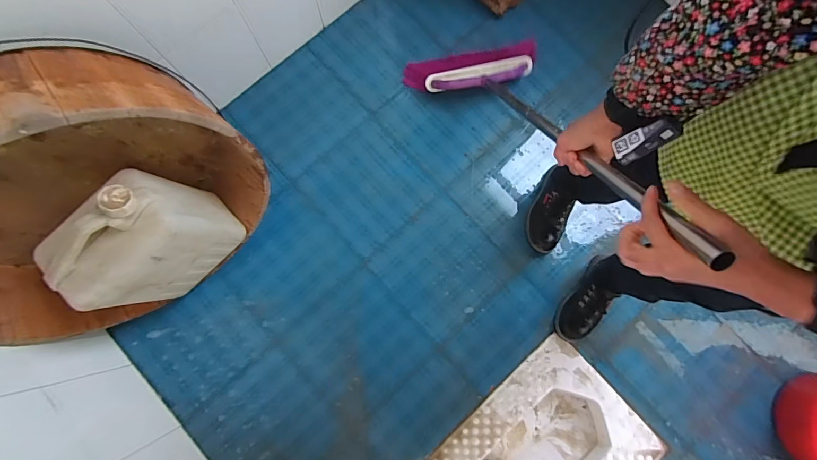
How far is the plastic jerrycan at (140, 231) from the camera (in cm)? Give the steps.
Endpoints: (75, 310), (207, 191)
True size ≈ 36.3 cm
Size in pixels = √((207 − 75)² + (310 − 191)²) = 178 px
Focal length ≈ 400 px
Distance = focal length × true size / size in pixels = 400 × 36.3 / 178 = 81.6 cm
